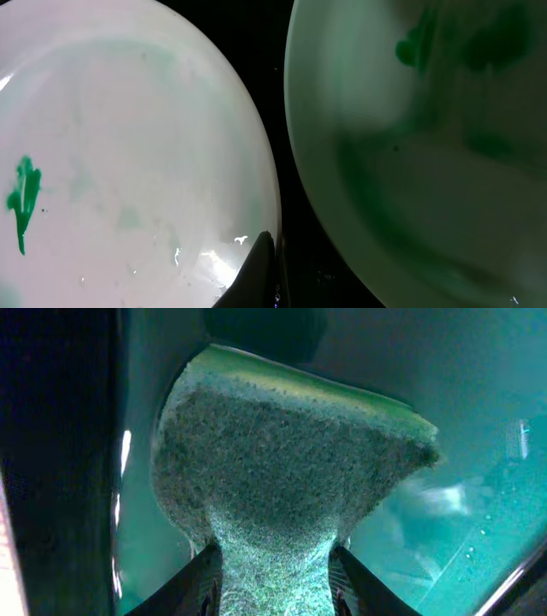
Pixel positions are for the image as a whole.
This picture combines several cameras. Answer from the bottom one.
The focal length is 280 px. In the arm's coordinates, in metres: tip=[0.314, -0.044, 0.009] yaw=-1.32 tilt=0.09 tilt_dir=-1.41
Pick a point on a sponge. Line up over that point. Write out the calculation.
Sponge: at (282, 470)
Where the gripper would land: (272, 560)
Offset right in the image ≈ 0.001 m
Offset up in the image ≈ 0.040 m
Image right, in the arm's axes = (cos(yaw), sin(yaw)) = (cos(-1.32), sin(-1.32)) = (0.248, -0.969)
Image up, in the arm's axes = (-sin(yaw), cos(yaw)) = (0.969, 0.248)
Move = offset right * image right + offset up * image up = 0.001 * (0.248, -0.969) + 0.040 * (0.969, 0.248) = (0.039, 0.009) m
Target = tip + move = (0.314, -0.044) + (0.039, 0.009) = (0.353, -0.035) m
Length of the move = sqrt(0.039^2 + 0.009^2) = 0.040 m
Already lined up (within 0.02 m)? 0.040 >= 0.02, so no
